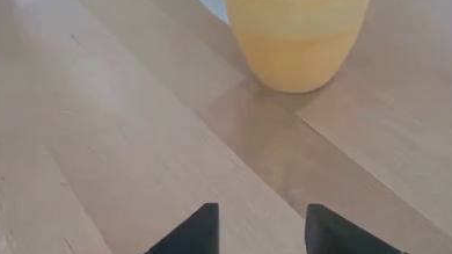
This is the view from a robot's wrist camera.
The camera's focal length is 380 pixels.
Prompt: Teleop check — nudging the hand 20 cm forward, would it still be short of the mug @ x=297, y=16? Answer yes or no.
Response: no

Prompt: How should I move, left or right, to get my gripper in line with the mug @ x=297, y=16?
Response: That's right.

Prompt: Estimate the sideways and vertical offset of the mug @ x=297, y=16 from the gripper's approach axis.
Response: Shift 2.4 cm right and 6.0 cm up.

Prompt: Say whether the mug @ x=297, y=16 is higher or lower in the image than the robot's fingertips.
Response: The mug @ x=297, y=16 is higher in the image.

